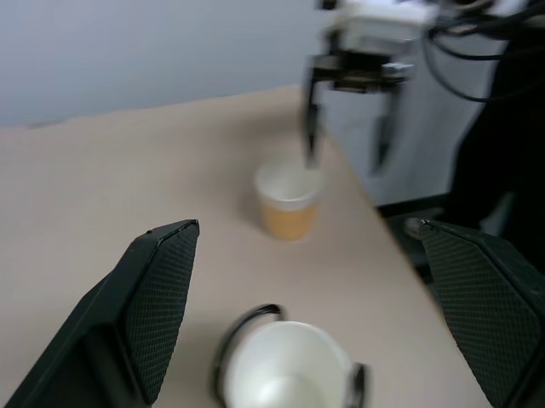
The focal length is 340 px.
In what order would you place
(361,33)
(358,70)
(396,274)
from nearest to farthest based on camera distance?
(361,33) < (358,70) < (396,274)

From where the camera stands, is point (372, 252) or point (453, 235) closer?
point (453, 235)

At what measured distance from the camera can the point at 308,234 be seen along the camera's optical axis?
1.349 feet

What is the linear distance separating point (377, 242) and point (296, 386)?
203mm

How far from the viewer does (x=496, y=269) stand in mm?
69

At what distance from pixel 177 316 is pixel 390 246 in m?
0.354

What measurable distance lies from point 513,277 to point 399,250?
34.7cm

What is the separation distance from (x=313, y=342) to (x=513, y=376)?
0.182 metres

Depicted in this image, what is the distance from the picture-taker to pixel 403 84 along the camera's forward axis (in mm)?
254

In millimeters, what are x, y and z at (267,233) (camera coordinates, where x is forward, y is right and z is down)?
(411, -7, 34)

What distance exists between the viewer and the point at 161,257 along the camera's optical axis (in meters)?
0.075

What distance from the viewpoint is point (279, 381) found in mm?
260

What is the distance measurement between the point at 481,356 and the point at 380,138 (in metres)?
0.241

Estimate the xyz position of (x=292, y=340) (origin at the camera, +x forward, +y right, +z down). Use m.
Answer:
(0.244, 0.014, 0.099)

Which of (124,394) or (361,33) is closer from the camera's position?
(124,394)

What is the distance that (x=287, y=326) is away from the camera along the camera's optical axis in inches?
9.36

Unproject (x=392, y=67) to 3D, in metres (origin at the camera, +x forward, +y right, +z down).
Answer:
(0.246, 0.089, -0.103)

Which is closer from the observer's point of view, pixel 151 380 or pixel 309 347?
pixel 151 380

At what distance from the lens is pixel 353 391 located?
0.627 ft

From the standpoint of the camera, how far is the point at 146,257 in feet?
0.235

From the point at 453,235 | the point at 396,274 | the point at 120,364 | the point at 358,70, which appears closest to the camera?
the point at 120,364

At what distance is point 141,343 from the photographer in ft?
0.216
